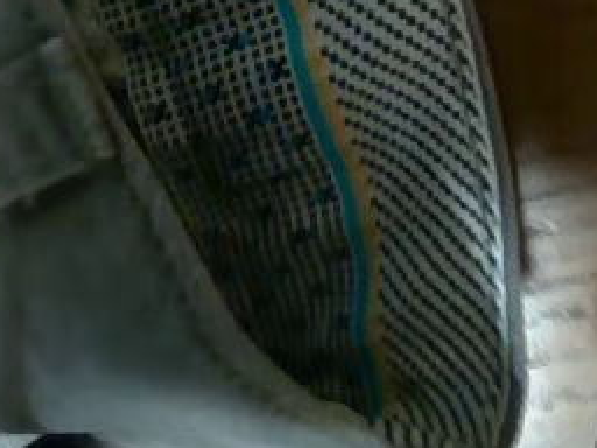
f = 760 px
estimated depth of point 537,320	108 millimetres
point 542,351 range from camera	110 millimetres
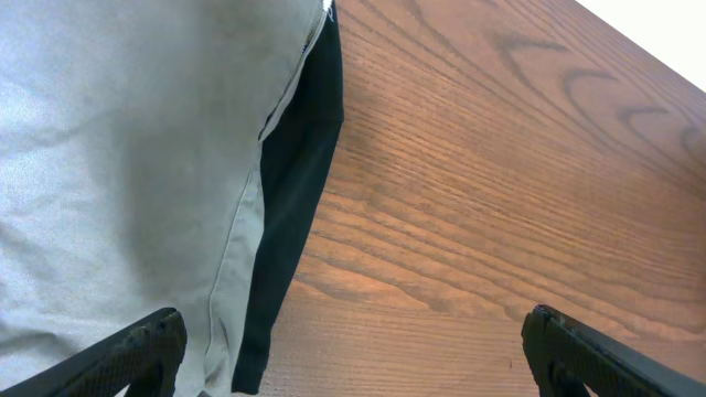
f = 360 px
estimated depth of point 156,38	186 millimetres
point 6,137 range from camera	160 millimetres
